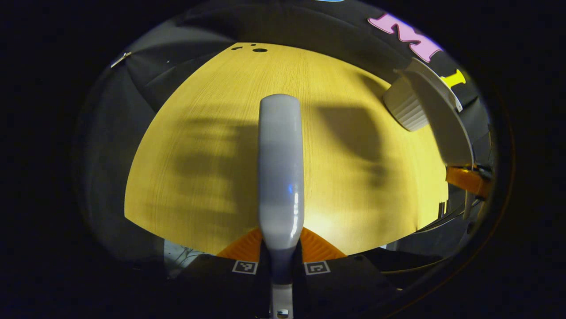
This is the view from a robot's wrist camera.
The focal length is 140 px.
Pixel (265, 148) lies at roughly 0.113 m from the camera.
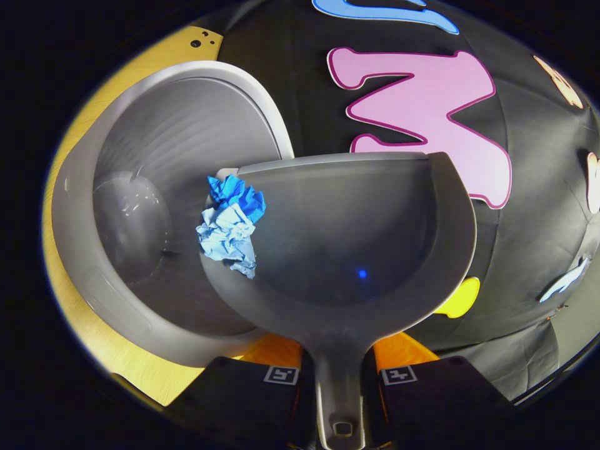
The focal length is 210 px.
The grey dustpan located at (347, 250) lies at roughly 0.144 m from the camera.
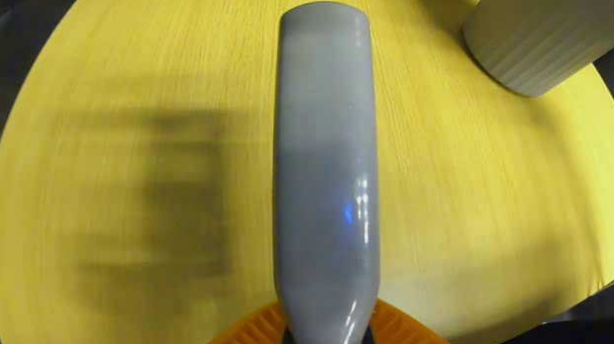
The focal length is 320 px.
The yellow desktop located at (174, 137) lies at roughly 0.287 m from the camera.
